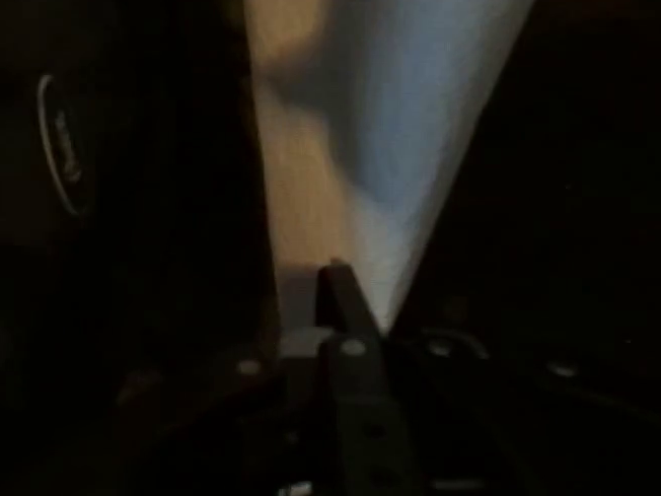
From the surface at (565, 37) to the surface at (67, 485) it is 10.1 inches.
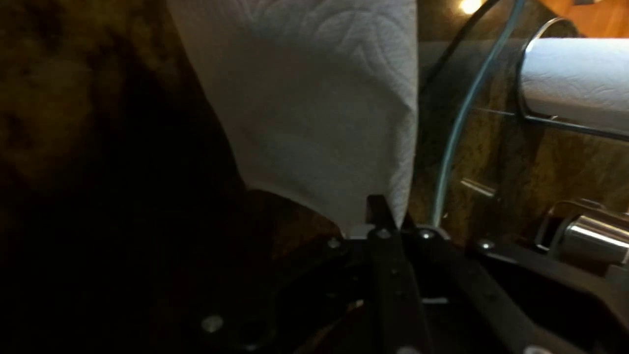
From the surface at (89, 71) to the surface at (50, 87) it is 0.9 inches.
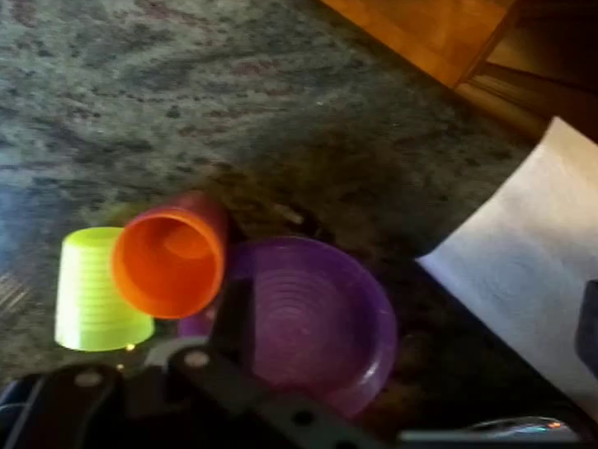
From the surface at (277, 32) to the surface at (525, 317) it is 12.4 inches.
